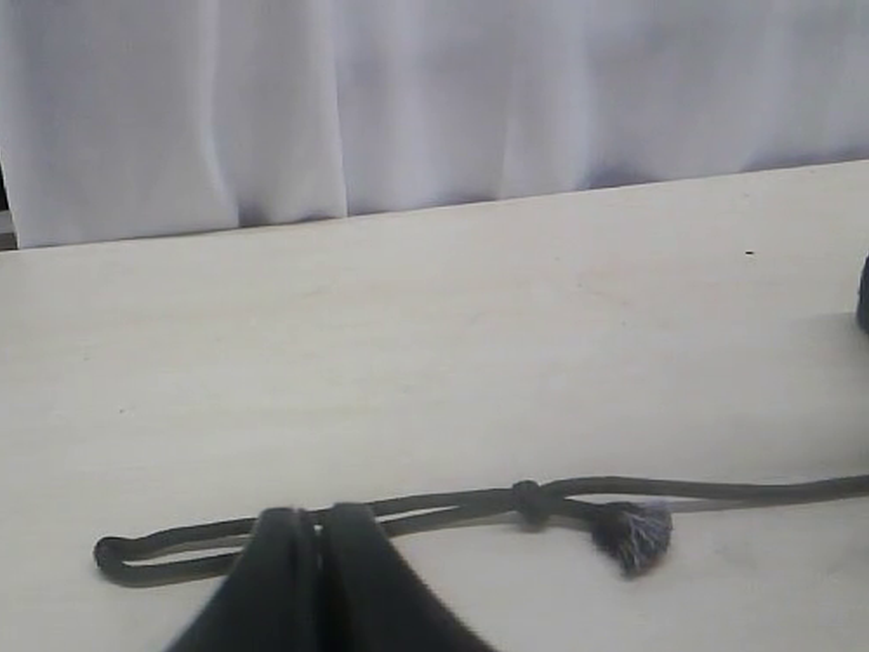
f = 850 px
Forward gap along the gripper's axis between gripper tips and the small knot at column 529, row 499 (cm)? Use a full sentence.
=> For the fingertips to be even with the small knot at column 529, row 499, the arm must advance 24.1 cm.
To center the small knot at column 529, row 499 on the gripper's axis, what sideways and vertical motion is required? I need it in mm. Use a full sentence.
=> In gripper coordinates, pointing the fingers straight at the small knot at column 529, row 499 calls for a shift of 96 mm to the right and 115 mm down.
